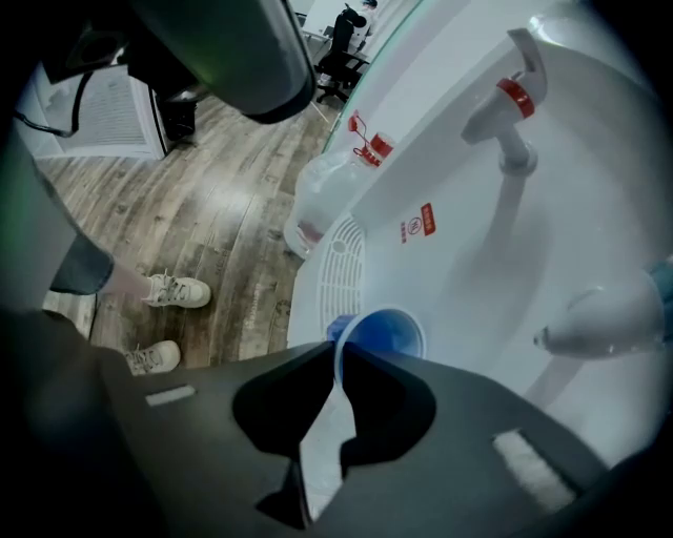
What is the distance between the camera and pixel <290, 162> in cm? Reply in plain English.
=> About 81.0 cm from the camera.
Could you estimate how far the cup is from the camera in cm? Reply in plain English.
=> Roughly 12.4 cm.
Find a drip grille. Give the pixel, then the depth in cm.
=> <339, 276>, 20.4 cm
